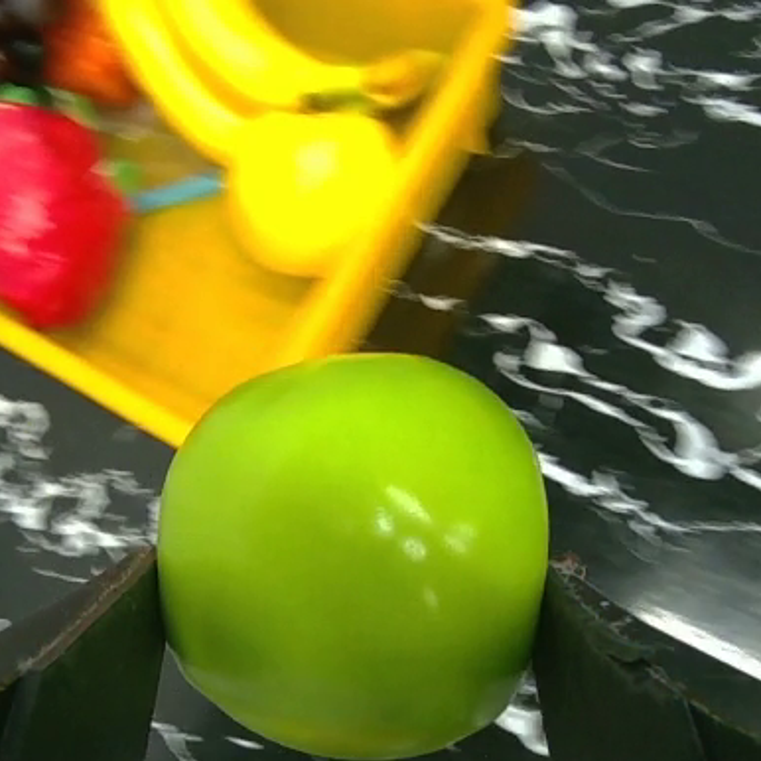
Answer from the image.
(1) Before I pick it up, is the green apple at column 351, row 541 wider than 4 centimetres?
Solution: yes
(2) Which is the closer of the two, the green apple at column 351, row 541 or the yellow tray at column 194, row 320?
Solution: green apple
